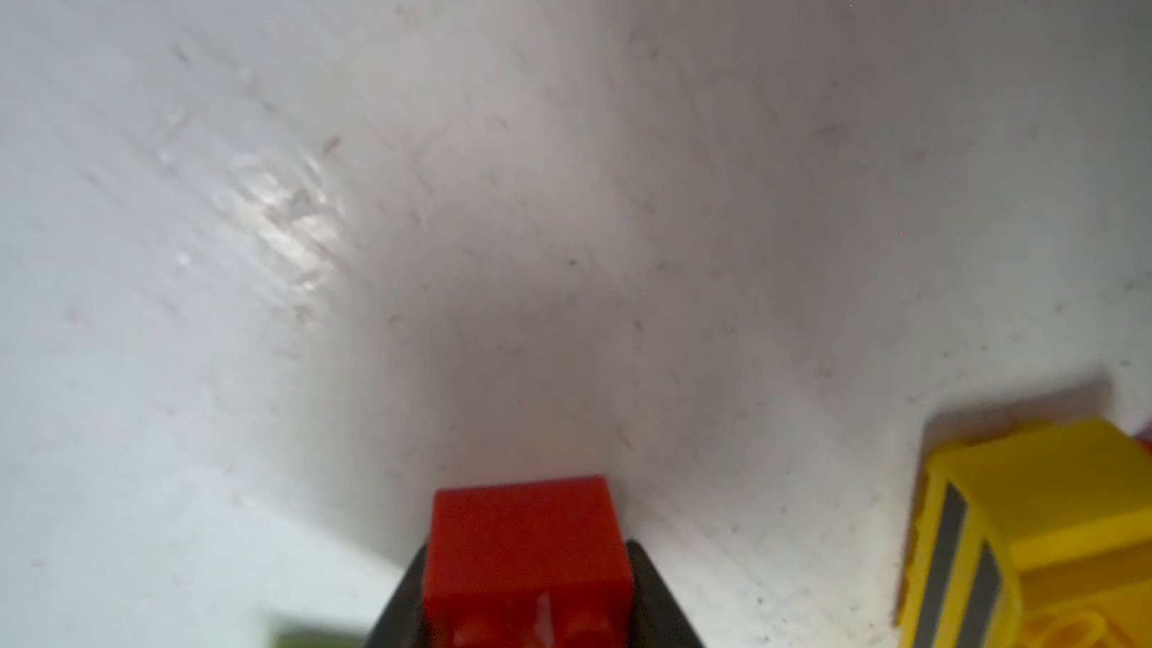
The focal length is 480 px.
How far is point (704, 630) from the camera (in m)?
0.113
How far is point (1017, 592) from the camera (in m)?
0.081
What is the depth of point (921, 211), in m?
0.073
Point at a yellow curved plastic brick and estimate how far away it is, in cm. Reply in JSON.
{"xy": [1055, 549], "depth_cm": 8.2}
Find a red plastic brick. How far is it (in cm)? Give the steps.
Pixel: (525, 567)
Edge pixels: (423, 601), (630, 601)
Size in the image = 630 - 423 = 207 px
Real size ≈ 3.2 cm
Distance from the camera = focal length * real size / size in the image = 480 * 3.2 / 207 = 7.4 cm
